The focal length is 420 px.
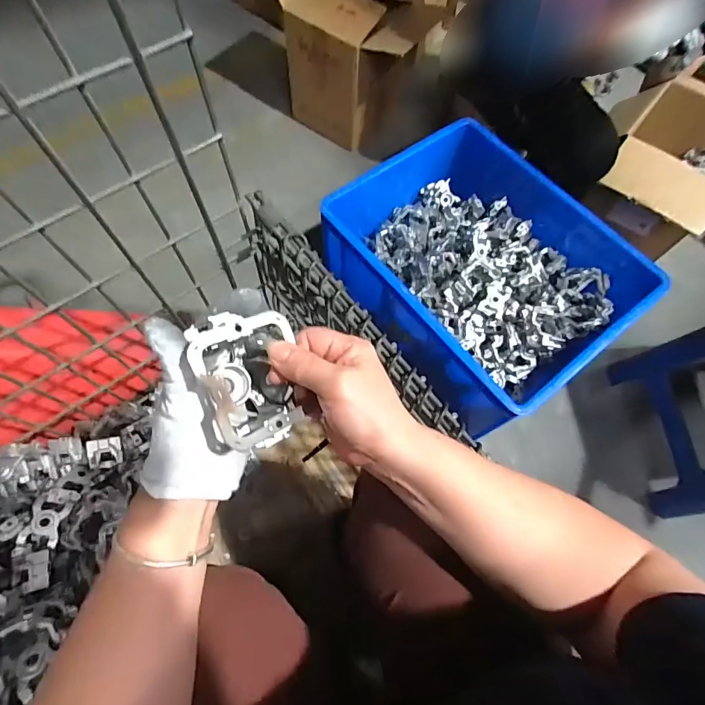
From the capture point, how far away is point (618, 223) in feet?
3.618

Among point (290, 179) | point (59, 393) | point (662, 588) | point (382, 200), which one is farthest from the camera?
point (290, 179)

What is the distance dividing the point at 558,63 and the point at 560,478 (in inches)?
33.61

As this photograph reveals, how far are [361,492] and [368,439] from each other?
5.34 inches

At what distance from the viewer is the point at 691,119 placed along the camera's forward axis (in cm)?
97.4

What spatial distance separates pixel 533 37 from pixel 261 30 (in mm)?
1110

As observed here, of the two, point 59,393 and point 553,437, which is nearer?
point 59,393

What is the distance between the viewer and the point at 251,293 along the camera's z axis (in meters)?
0.294

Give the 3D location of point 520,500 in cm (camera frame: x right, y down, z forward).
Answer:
(11.3, 10.0, 28.2)

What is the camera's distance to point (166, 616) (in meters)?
0.256

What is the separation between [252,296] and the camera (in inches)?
11.61

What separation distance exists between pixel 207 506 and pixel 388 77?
1.214 m

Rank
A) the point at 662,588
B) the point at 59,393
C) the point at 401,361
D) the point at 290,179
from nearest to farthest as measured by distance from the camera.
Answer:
the point at 662,588, the point at 401,361, the point at 59,393, the point at 290,179

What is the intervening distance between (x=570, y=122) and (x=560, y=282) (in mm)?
389

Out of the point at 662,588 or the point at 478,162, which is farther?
the point at 478,162

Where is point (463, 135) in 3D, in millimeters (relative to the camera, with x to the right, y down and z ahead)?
(241, -472, 909)

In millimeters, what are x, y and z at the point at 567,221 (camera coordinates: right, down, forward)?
(443, -270, 860)

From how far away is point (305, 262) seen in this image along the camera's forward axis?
49.8 centimetres

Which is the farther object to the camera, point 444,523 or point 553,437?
point 553,437

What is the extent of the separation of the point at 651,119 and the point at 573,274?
54.9 centimetres

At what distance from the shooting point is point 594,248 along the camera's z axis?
2.699 ft

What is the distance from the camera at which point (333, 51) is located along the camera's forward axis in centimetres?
101.7

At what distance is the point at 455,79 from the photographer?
107.4 centimetres
